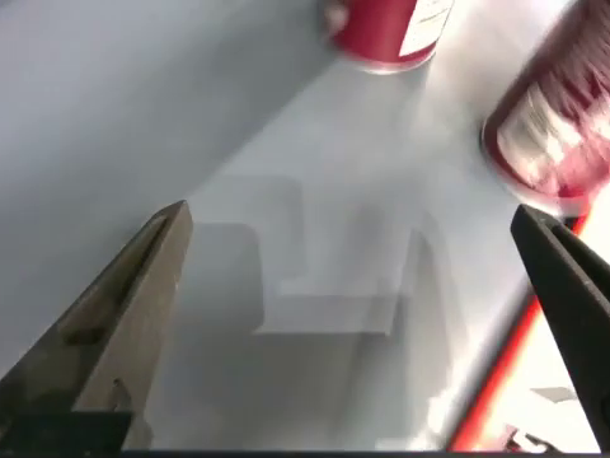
Tell me the distance from the camera to point (x=356, y=276).
6.9 in.

Tell me the distance from the camera to point (x=444, y=107).
8.5 in.

Tell me the distance from the camera to point (x=174, y=99).
8.5 in.

